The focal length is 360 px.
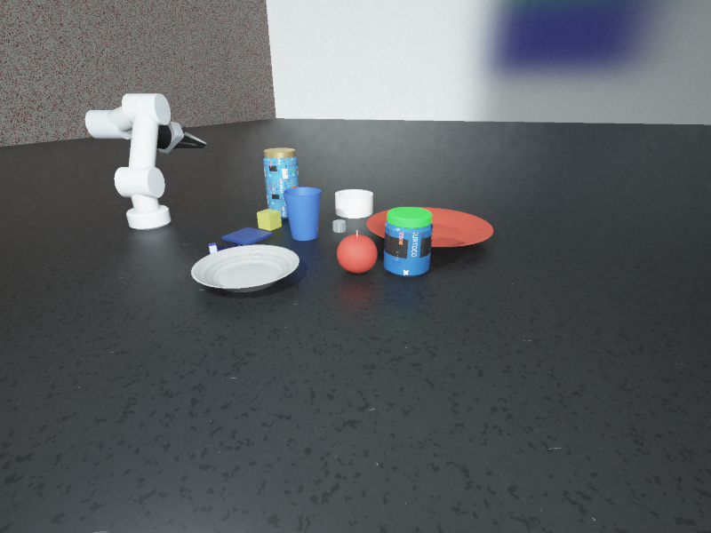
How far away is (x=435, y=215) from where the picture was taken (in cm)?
83.7

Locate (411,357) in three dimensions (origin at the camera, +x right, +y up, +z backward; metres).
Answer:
(0.061, -0.101, -0.400)

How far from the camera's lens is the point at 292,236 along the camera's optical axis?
0.738m

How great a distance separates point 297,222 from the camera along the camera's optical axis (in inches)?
27.89

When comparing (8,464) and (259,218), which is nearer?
(8,464)

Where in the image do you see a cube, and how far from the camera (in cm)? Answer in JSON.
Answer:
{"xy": [269, 219], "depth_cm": 77.2}

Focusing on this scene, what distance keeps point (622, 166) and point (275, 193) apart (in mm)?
1502

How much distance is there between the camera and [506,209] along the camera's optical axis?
0.935m

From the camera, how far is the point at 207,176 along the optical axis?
133.0 centimetres

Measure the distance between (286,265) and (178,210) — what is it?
50.1cm

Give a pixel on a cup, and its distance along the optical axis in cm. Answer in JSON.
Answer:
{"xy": [303, 211], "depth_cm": 69.5}

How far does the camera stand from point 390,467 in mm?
280

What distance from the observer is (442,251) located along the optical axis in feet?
2.215

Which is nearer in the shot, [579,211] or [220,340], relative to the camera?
[220,340]

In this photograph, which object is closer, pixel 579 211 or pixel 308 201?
pixel 308 201

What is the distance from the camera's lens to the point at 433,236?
2.418ft

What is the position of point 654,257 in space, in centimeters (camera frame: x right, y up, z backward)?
(54.0, 1.7, -65.2)

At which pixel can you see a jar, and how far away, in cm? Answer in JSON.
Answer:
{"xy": [408, 241], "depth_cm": 54.7}

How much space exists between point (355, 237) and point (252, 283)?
0.173 metres

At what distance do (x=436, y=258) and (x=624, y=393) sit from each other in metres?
0.345
